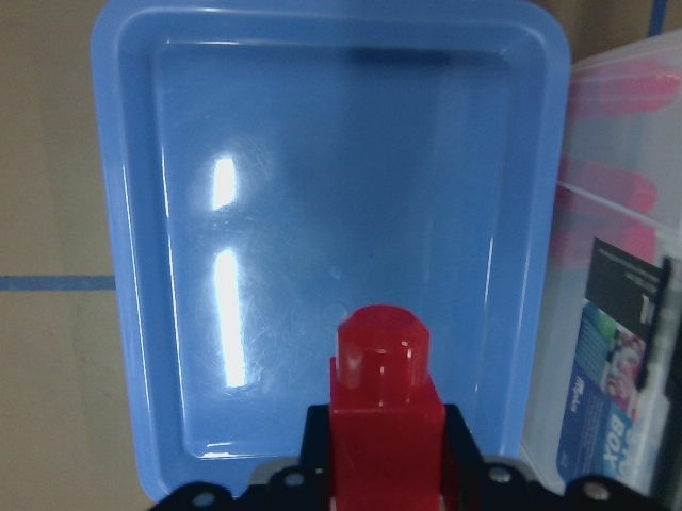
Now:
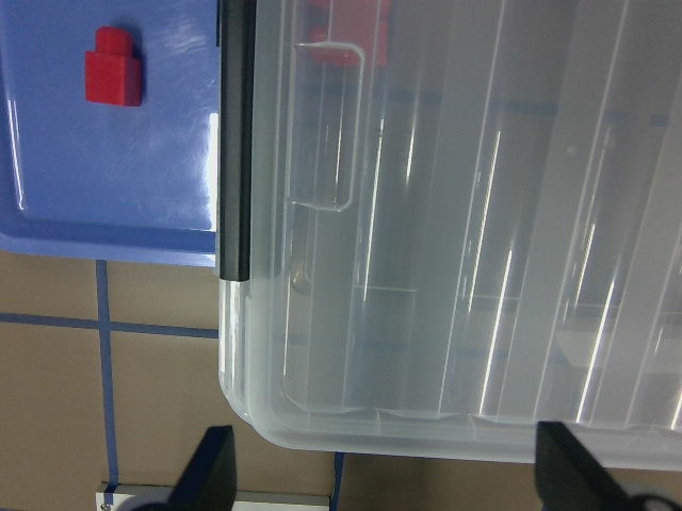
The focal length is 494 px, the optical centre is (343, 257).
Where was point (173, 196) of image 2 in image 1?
hidden
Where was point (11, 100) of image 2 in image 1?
[181, 331]
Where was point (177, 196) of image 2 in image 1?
hidden
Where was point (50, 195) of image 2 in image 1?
[226, 430]
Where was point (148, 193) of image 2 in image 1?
hidden
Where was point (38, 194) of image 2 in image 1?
[212, 430]
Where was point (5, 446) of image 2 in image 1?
out of view
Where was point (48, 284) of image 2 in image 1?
out of view
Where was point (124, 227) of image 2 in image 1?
hidden
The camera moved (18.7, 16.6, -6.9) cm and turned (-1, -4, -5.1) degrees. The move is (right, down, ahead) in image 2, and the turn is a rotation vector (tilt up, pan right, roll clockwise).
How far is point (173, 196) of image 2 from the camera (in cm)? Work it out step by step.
Same point in image 1: hidden, so can't triangulate
Depth ≈ 43.5 cm
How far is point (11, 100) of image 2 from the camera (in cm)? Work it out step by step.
Same point in image 1: (181, 331)
Lens distortion: small
Without the rotation = (181, 331) rotated by (1, 4, 5.1) degrees = (213, 308)
Disparity in y = 308 - 100 = 208 px
Pixels from centre = 308 - 257 = 51 px
Depth = (focal length · move down - pixels from centre · move ahead) / disparity = (494 · 16.6 - 51 · (-6.9)) / 208 = (8200.4 - (-351.9)) / 208 = 8552.3 / 208 = 41.1 cm
